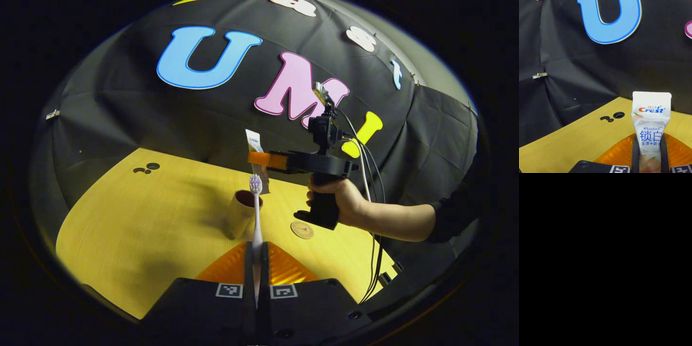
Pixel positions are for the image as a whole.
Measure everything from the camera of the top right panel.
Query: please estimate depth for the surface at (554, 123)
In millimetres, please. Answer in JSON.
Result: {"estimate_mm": 840}
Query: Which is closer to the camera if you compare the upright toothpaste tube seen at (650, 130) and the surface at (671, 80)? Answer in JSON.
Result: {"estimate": "upright toothpaste tube seen at (650, 130)"}
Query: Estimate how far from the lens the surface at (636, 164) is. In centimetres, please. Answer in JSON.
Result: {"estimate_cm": 7.7}
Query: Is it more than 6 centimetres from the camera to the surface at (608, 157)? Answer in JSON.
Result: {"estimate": true}
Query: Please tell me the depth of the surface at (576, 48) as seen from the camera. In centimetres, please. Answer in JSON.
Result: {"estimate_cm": 58.0}
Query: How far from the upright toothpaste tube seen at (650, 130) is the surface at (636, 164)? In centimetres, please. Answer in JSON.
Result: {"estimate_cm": 5.0}
